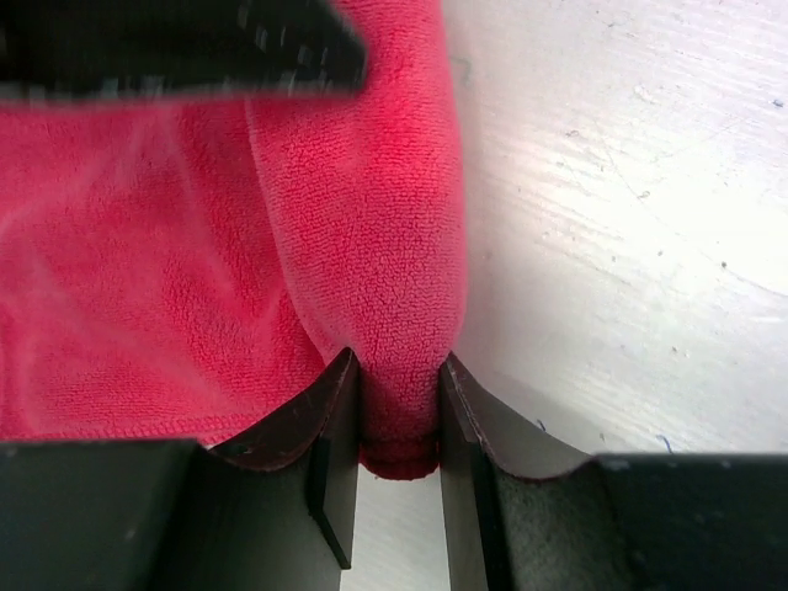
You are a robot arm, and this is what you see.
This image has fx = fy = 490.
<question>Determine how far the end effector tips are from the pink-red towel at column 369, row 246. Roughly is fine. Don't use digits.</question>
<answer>Four centimetres.</answer>
